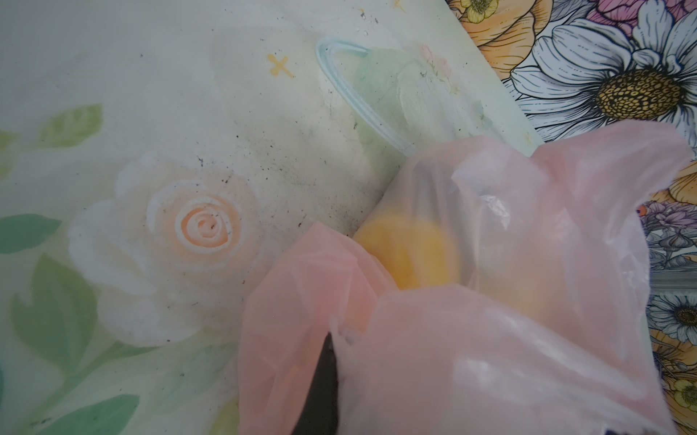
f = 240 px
the surface at <242, 204> depth (inches) = 6.4
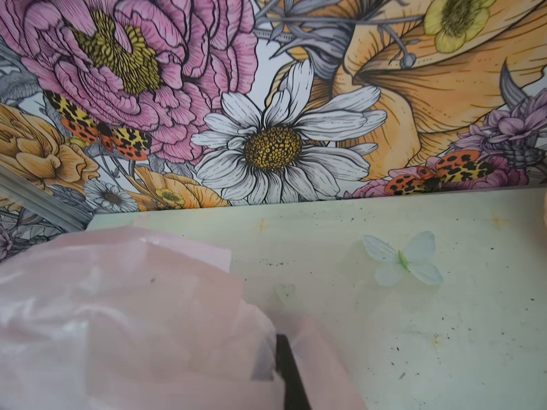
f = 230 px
the surface at <185, 94> depth (inches) = 13.0
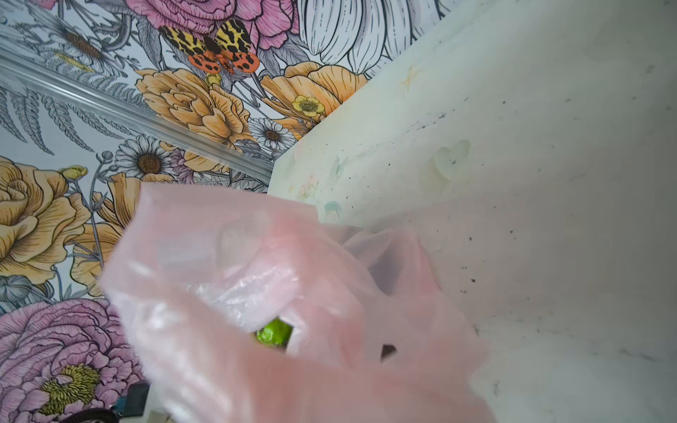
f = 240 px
the surface at <50, 237> depth (inches) = 20.7
